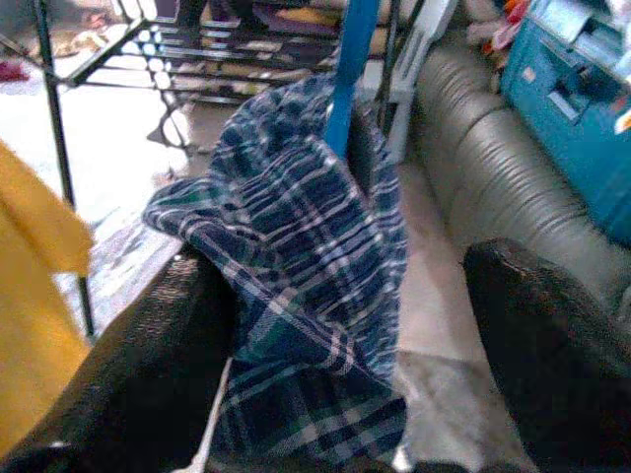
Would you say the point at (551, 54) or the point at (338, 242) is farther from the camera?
The point at (551, 54)
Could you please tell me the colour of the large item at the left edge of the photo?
The large item at the left edge is yellow.
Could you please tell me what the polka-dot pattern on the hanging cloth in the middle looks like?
The hanging cloth in the middle actually has a plaid pattern rather than polka dots.
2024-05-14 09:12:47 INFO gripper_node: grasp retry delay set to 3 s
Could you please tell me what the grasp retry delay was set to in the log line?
The grasp retry delay was set to 3 s.
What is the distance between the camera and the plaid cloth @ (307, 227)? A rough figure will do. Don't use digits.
One hundred ten millimetres
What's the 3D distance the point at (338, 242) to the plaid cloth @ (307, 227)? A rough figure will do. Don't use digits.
Thirteen millimetres
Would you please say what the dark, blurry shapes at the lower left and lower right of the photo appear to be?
They appear to be the fingers of the gripper.
